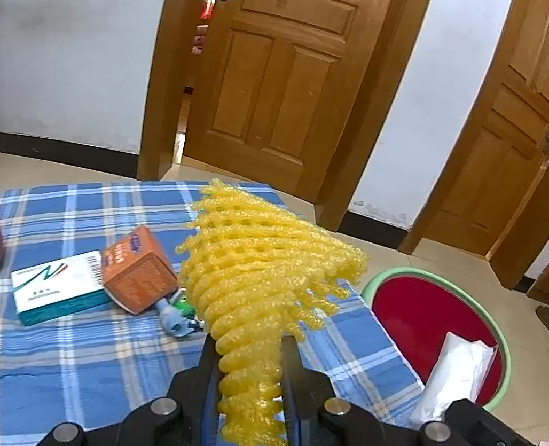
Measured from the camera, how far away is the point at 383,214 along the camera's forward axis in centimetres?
151.4

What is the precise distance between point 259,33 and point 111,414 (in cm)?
158.6

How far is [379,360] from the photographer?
0.938 ft

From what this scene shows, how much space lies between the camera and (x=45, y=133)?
4.335ft

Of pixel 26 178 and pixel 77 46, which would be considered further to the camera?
pixel 26 178

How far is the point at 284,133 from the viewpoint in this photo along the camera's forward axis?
5.236 ft

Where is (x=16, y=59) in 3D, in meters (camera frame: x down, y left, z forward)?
(-0.853, 1.215, 1.080)

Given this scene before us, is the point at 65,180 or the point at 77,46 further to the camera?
the point at 65,180

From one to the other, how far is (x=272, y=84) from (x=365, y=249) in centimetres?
90.0

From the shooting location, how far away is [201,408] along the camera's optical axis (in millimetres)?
70

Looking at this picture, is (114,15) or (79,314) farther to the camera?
(114,15)

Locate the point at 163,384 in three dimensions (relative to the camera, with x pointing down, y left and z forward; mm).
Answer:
(115, 80, 206)

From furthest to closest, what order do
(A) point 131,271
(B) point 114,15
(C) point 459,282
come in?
(C) point 459,282 → (B) point 114,15 → (A) point 131,271

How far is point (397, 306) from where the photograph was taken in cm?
47.7

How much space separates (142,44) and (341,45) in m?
0.849

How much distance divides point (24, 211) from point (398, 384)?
0.444 m

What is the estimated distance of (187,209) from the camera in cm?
39.8

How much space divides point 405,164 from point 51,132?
1.689 meters

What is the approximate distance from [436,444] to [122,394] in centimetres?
20.7

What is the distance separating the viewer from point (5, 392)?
149mm

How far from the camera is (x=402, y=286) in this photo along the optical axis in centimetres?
45.7

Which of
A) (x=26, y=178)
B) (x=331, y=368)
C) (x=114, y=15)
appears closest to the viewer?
(x=331, y=368)

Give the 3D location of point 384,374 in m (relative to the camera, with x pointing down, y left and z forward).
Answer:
(0.138, -0.105, 0.272)
